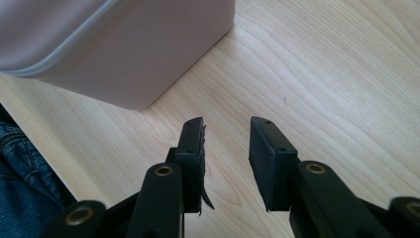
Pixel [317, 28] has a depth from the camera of 0.216m.
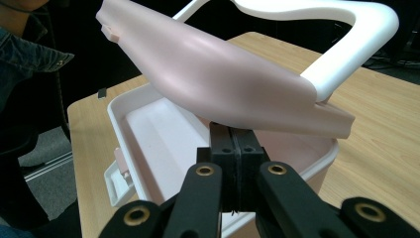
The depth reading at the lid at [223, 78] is 0.075m.
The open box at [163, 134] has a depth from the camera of 0.247m.
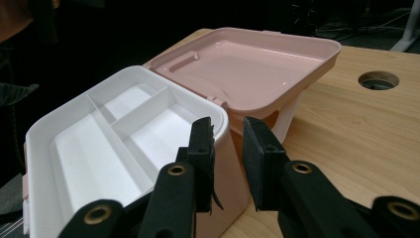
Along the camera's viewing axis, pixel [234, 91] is 0.258m out.
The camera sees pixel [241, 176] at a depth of 0.208m.
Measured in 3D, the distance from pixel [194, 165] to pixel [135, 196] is 0.124m.
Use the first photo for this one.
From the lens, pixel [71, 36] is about 0.093m away.
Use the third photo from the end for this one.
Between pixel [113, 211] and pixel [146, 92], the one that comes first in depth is pixel [113, 211].
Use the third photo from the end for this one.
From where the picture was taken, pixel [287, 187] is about 0.076m away.
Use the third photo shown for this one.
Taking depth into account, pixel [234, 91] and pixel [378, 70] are 0.259m apart.
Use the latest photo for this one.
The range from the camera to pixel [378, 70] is 0.343m.
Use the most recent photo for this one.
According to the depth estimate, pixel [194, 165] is 0.074m from the camera.
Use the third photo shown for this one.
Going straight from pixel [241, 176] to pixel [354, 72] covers 0.288m.
